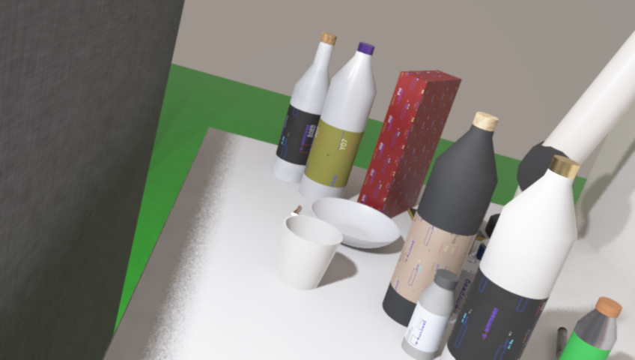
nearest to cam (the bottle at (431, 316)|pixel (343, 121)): the bottle at (431, 316)
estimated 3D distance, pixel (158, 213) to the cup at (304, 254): 80.6 inches
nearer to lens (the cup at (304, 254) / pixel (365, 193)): the cup at (304, 254)
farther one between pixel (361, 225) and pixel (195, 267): pixel (361, 225)
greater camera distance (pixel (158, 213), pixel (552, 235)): pixel (158, 213)
